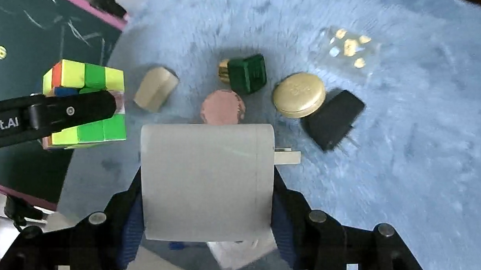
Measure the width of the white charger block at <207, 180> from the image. 0.054 m
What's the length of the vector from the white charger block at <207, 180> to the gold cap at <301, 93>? 0.164 m
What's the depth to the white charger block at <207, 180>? 0.094 m
